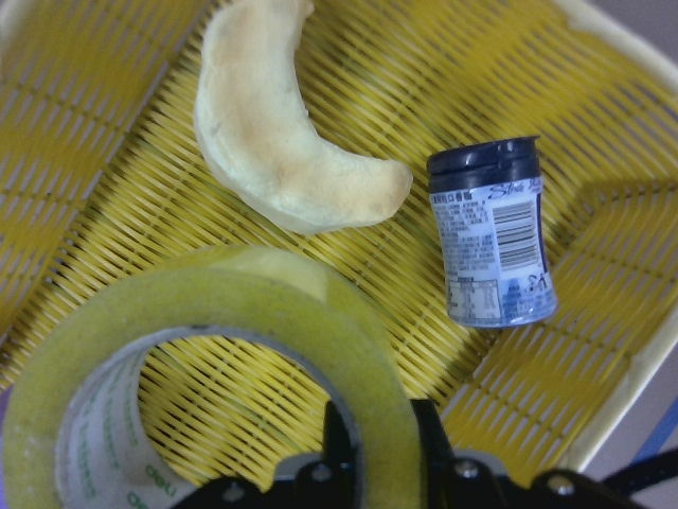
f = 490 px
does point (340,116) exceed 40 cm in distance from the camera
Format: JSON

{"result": false}

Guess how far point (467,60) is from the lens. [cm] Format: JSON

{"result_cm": 23.5}

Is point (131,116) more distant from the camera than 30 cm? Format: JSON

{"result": false}

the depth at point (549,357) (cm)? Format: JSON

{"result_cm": 23.1}

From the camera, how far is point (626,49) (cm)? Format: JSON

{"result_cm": 19.0}

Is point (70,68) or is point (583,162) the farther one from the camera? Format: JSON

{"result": "point (583,162)"}

